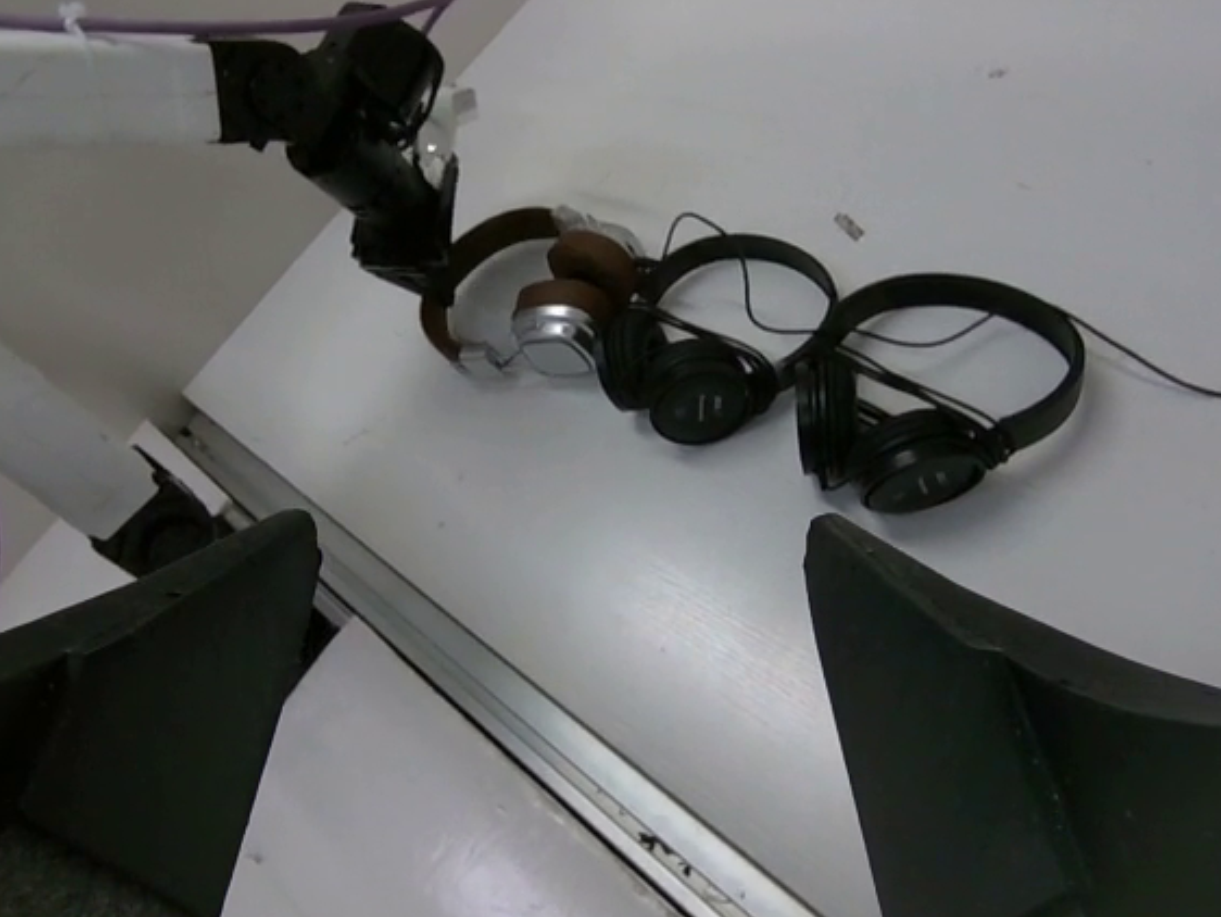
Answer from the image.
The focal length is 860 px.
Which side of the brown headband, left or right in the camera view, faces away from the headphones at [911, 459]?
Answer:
Left
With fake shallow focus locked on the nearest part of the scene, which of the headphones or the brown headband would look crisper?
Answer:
The headphones
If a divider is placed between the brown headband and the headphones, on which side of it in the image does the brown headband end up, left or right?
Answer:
Left
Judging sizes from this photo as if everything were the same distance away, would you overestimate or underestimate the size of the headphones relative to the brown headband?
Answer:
Overestimate
